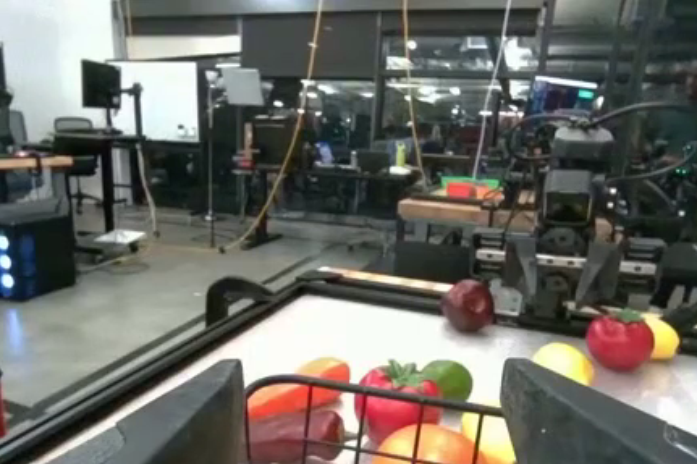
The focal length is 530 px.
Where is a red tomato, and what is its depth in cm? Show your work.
Location: (620, 337)
Opposite edges: (614, 316), (627, 371)
Span in pixels = √((627 − 614)² + (371 − 316)²) = 57 px
Actual span ≈ 6.4 cm
Depth = focal length × actual span / span in pixels = 530 × 6.4 / 57 = 59.5 cm
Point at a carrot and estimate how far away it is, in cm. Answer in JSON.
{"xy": [278, 400], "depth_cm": 45.7}
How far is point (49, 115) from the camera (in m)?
4.402
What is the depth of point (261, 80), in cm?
445.1
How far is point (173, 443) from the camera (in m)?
0.070
